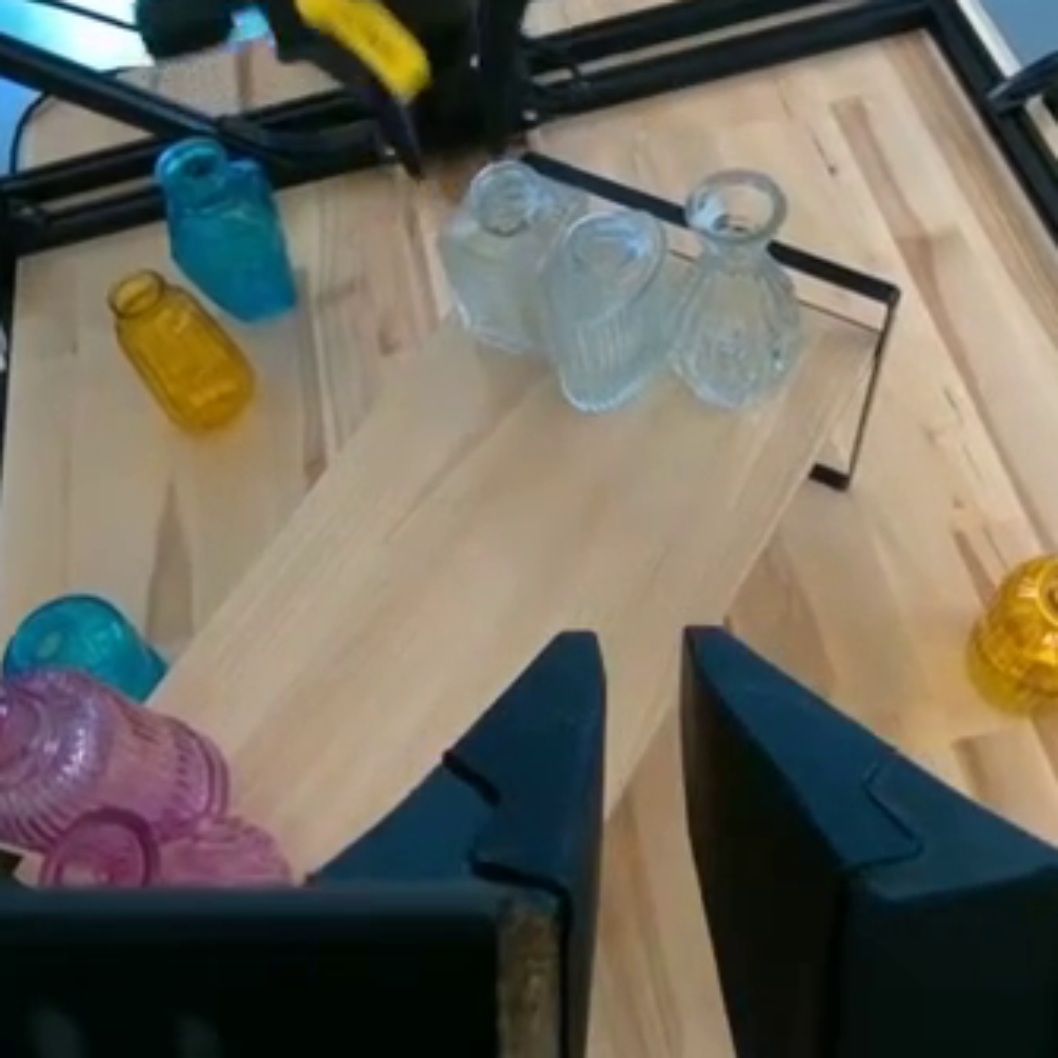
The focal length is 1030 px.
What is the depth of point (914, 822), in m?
0.065
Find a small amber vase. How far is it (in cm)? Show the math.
Position in the image: (187, 358)
Opposite edges: (126, 279), (230, 418)
Size in pixels = sqrt((230 - 126)**2 + (418 - 279)**2) = 174 px
Physical size ~ 11.3 cm
Depth = focal length * physical size / size in pixels = 1030 * 11.3 / 174 = 66.9 cm
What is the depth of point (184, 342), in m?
0.638
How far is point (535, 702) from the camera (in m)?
0.085
